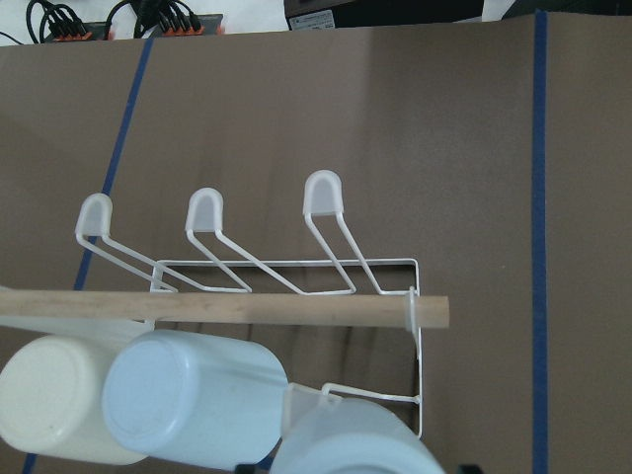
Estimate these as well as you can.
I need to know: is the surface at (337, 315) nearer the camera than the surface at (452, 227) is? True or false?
true
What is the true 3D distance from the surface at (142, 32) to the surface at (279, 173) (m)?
0.322 meters
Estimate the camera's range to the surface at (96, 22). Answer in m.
0.655 meters
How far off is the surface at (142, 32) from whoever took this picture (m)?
0.584 meters
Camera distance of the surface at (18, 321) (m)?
0.241 meters
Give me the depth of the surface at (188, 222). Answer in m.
0.246 meters
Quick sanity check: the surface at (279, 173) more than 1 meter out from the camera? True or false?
false
